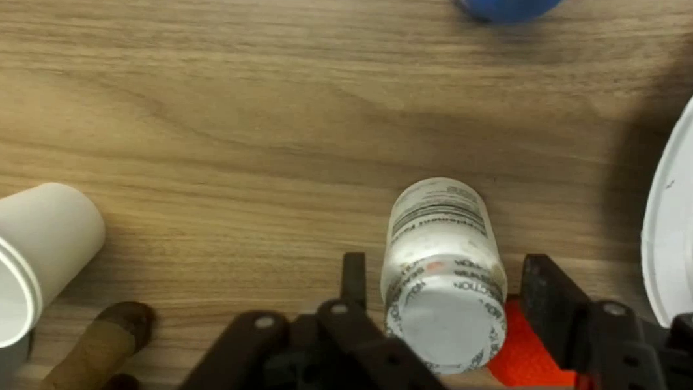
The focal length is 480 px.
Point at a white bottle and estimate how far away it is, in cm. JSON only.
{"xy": [442, 278], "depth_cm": 14.9}
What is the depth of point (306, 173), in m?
0.229
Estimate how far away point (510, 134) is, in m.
0.209
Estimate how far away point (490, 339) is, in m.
0.154
